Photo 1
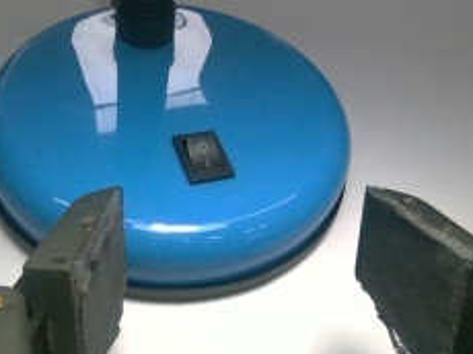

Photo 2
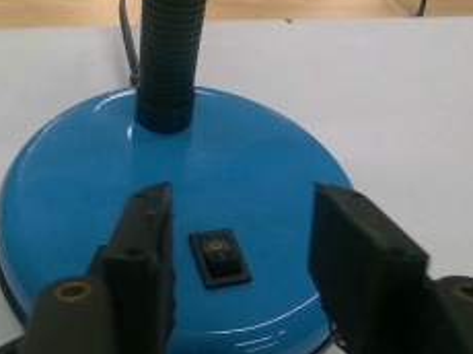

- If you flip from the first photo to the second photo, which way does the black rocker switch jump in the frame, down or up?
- Down.
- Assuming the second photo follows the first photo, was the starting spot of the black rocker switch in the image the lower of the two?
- No.
